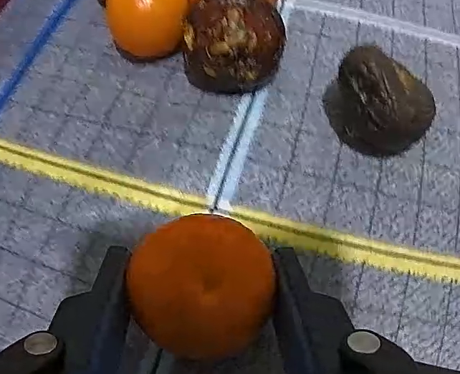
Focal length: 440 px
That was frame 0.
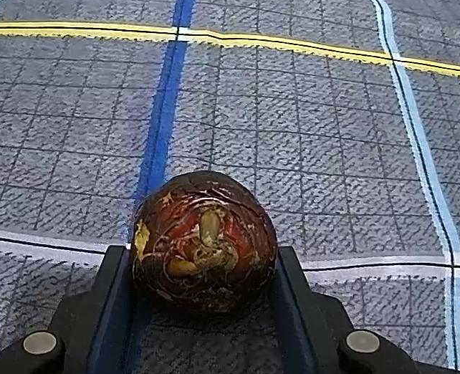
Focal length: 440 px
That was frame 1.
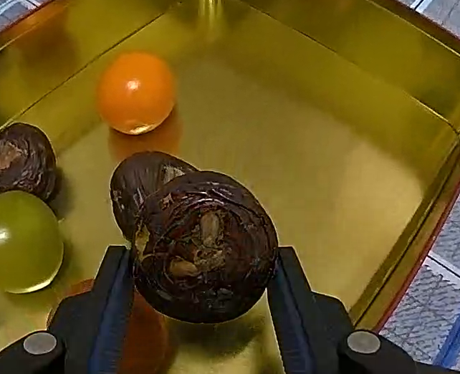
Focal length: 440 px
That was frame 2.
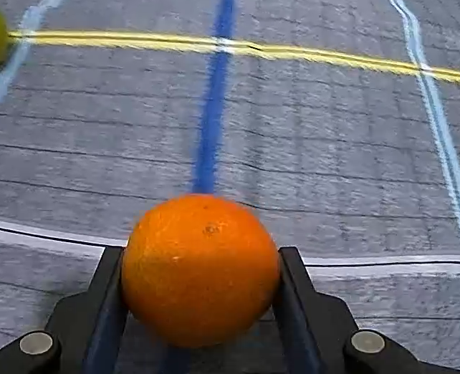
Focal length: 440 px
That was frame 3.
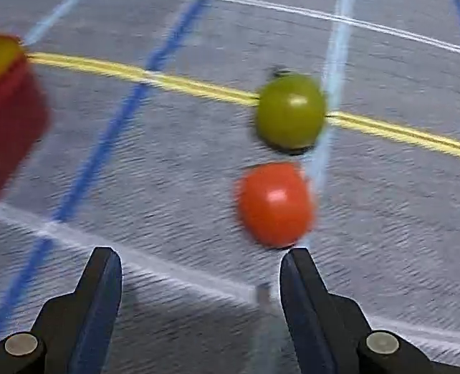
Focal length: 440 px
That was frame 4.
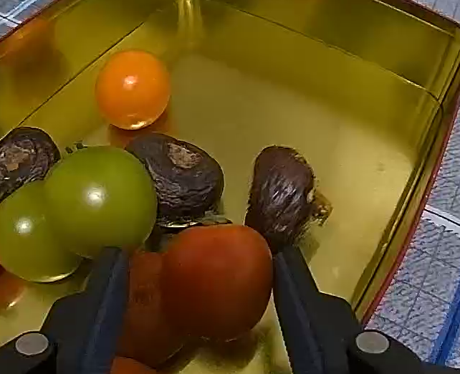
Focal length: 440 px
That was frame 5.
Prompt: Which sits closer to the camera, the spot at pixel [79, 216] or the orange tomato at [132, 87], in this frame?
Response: spot at pixel [79, 216]

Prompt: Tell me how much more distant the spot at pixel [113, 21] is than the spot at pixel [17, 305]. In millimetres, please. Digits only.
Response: 68

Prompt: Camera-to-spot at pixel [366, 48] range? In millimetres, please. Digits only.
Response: 220

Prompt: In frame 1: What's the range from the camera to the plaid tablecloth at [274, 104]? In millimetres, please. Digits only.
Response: 172

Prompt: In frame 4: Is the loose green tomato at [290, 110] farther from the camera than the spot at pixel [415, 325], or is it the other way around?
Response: loose green tomato at [290, 110]

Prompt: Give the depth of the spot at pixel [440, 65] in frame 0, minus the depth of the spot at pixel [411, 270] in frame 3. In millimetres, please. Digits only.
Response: 30

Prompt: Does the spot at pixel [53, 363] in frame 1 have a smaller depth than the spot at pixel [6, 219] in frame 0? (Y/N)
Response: Y.

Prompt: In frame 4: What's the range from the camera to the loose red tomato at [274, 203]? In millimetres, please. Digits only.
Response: 170

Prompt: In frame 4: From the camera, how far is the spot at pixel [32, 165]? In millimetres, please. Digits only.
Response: 209

